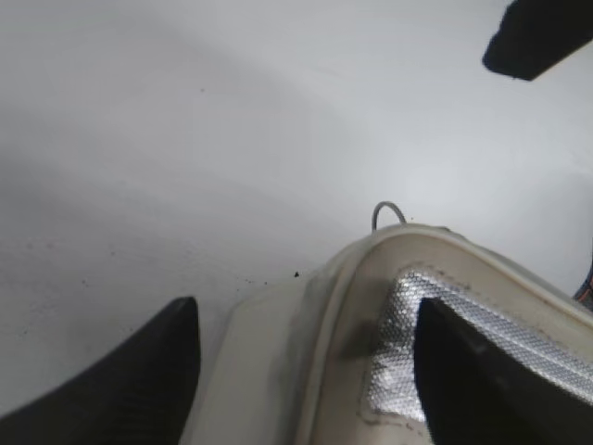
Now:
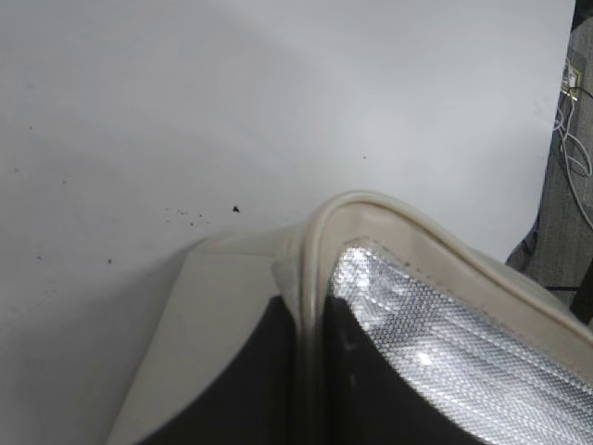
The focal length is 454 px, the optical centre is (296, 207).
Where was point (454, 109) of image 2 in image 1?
[486, 164]
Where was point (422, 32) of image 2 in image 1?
[448, 98]
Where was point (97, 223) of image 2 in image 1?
[171, 293]
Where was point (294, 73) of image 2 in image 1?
[333, 146]
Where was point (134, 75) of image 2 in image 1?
[197, 162]
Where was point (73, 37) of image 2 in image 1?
[147, 136]
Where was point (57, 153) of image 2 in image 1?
[137, 234]
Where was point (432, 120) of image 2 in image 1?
[466, 176]
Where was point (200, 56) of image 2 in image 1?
[251, 140]
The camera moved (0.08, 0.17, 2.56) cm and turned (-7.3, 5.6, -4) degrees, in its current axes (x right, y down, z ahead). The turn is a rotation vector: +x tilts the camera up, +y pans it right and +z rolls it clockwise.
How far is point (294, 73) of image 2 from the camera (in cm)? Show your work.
Match in image 1: (333, 146)
Lens distortion: small
Without the rotation = (333, 146) rotated by (7.3, -5.6, 4) degrees = (295, 87)
Parallax in y = 87 - 73 = 14 px
Pixels from centre = 87 - 207 = -120 px
Depth = (focal length * move down - pixels from centre * move ahead) / parallax = (454 * 0.17 - (-120) * 2.56) / 14 = (77.18 - (-307.2)) / 14 = 384.38 / 14 = 27.5 cm
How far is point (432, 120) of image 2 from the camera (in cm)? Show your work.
Match in image 1: (466, 176)
Lens distortion: small
Without the rotation = (466, 176) rotated by (7.3, -5.6, 4) degrees = (423, 129)
Parallax in x = 423 - 432 = -9 px, too small to triangulate
Depth: about 31.4 cm
